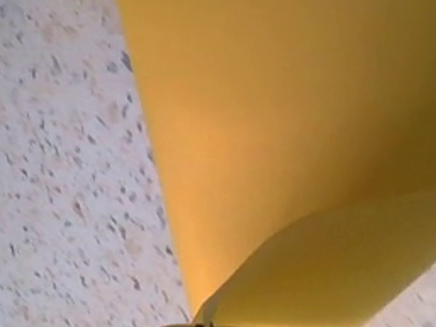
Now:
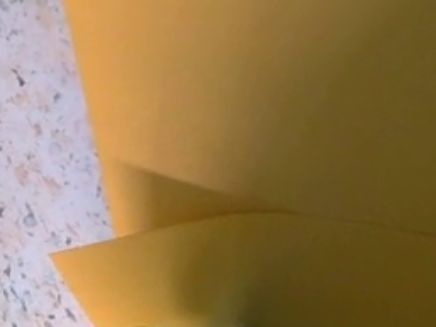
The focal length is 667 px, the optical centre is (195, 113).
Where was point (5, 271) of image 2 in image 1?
[41, 126]
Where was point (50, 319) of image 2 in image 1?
[77, 152]
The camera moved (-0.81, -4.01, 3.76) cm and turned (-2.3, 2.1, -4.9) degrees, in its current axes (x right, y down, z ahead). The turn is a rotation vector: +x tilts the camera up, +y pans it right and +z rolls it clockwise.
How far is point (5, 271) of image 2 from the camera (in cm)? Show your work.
In image 1: (41, 126)
Lens distortion: small
With the camera's turn undone = (41, 126) rotated by (2.3, -2.1, 4.9) degrees = (16, 85)
Shift in y = 85 - 271 = -186 px
Pixels from centre = 85 - 113 = -28 px
Depth = (focal length × move down - pixels from centre × move ahead) / shift = (667 × (-4.01) - (-28) × 3.76) / (-186) = (-2674.67 - (-105.28)) / (-186) = -2569.39 / (-186) = 13.8 cm
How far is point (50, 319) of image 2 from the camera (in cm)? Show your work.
In image 1: (77, 152)
Lens distortion: small
With the camera's turn undone = (77, 152) rotated by (2.3, -2.1, 4.9) degrees = (50, 114)
Shift in y = 114 - 319 = -205 px
Pixels from centre = 114 - 113 = 1 px
Depth = (focal length × move down - pixels from centre × move ahead) / shift = (667 × (-4.01) - 1 × 3.76) / (-205) = (-2674.67 - 3.76) / (-205) = -2678.43 / (-205) = 13.1 cm
